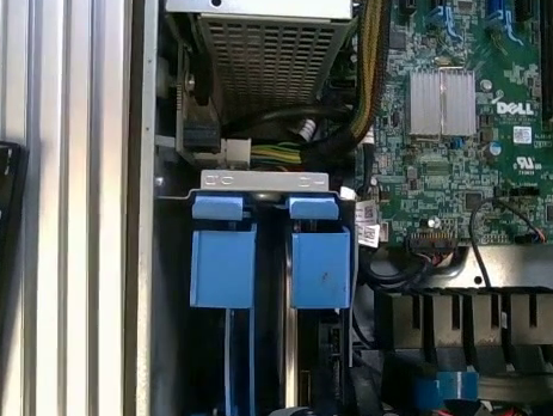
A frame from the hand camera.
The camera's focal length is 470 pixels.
The z-distance from the camera to the spot at column 16, row 356 is 31.2 cm.
As the crow flies, the spot at column 87, row 276 to the spot at column 74, row 319 is 2.9 cm.
From the look of it, the spot at column 350, row 358 is 16.9 cm from the camera.
